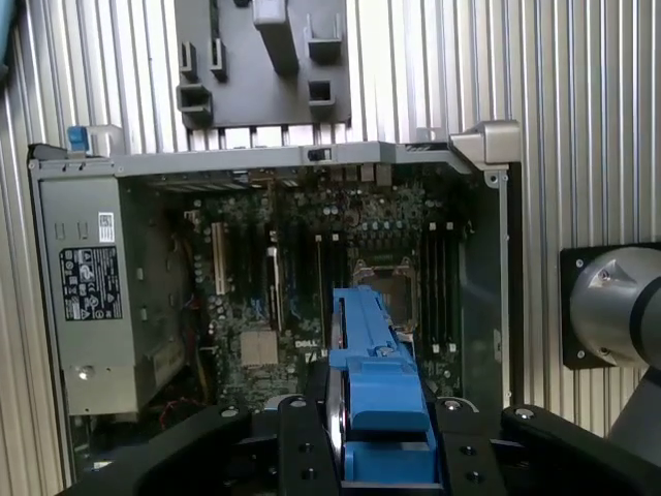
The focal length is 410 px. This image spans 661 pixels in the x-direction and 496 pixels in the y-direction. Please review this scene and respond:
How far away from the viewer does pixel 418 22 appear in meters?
0.492

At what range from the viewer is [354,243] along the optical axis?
1.605 ft

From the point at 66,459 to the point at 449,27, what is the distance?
2.016ft

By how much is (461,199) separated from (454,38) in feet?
0.671

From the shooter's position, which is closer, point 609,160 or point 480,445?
point 480,445

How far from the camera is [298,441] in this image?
0.085 meters

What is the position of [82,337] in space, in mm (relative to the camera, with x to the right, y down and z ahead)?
(-219, 76, 351)

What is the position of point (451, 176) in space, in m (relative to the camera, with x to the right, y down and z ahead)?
(0.142, -0.088, 0.480)

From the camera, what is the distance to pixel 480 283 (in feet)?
1.406

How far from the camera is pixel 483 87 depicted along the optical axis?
19.60 inches

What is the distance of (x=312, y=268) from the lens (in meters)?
0.490

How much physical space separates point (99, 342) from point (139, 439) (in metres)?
0.125

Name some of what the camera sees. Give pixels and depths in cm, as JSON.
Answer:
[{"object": "motherboard", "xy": [311, 280], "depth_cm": 49.2}]

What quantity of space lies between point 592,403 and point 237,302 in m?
0.487

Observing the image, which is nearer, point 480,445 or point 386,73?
point 480,445

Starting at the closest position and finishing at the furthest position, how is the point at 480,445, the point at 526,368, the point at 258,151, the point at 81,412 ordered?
the point at 480,445 → the point at 258,151 → the point at 81,412 → the point at 526,368

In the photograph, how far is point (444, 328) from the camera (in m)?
0.498

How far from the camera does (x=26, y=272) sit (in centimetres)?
51.5
